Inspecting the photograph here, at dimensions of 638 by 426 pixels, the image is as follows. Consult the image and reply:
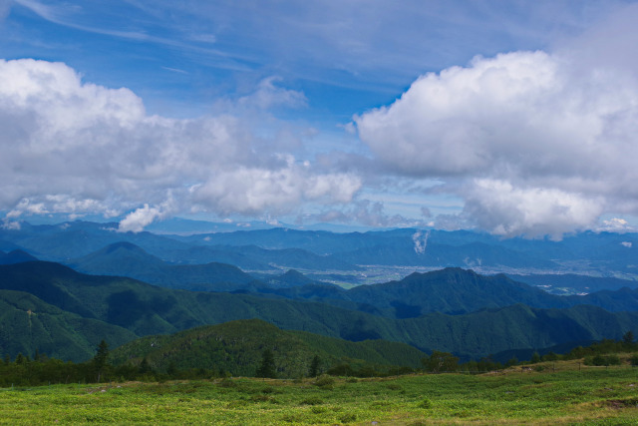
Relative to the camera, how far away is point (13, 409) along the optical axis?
36688 millimetres

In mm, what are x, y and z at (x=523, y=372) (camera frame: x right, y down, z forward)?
(40399, 31454, 72250)

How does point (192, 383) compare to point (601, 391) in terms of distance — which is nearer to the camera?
point (601, 391)

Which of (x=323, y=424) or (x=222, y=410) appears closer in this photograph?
(x=323, y=424)

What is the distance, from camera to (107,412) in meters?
36.0

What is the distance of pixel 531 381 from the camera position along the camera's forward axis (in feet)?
183

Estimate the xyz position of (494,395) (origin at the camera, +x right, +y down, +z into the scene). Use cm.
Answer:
(2205, 2286, 4591)

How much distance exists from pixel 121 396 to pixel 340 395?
1182 inches

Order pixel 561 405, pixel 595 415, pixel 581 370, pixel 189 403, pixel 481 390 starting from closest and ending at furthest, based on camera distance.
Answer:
pixel 595 415, pixel 561 405, pixel 189 403, pixel 481 390, pixel 581 370

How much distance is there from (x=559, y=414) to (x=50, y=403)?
52.0 m

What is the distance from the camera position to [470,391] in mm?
52562

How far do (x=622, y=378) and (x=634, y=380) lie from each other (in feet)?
17.2

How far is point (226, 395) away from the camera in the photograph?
53.0 meters

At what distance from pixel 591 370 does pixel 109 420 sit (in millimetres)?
74359

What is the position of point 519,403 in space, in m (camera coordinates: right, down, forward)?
(20.27, 19.21, 36.97)

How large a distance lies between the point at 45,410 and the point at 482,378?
211 ft

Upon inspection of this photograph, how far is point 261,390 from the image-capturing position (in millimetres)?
58344

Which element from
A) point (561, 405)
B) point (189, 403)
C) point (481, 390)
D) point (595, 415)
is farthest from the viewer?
point (481, 390)

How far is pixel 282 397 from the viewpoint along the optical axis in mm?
50188

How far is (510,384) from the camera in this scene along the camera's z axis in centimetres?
5509

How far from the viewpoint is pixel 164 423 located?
31.4m

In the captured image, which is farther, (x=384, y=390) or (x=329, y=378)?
(x=329, y=378)

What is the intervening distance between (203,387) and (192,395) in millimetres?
8940
